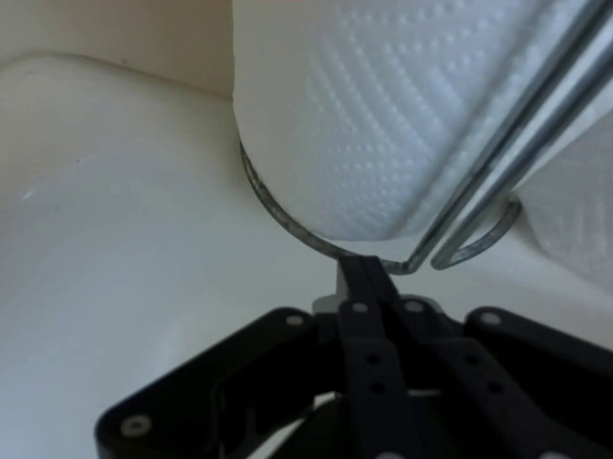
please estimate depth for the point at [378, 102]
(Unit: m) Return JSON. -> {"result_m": 0.118}
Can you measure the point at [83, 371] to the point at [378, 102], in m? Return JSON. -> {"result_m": 0.157}
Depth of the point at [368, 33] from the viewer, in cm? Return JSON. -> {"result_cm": 10.4}
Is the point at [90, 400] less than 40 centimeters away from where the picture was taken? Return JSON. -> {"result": true}
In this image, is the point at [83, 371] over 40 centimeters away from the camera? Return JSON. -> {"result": false}
